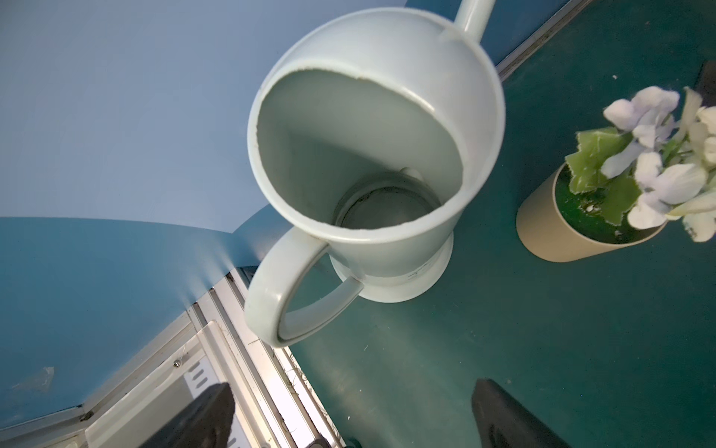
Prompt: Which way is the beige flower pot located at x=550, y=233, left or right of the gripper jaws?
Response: right

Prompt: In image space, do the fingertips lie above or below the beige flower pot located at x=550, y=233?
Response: below

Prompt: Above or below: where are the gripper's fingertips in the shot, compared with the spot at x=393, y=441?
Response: above

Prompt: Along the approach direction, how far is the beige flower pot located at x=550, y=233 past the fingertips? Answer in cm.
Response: 13.5

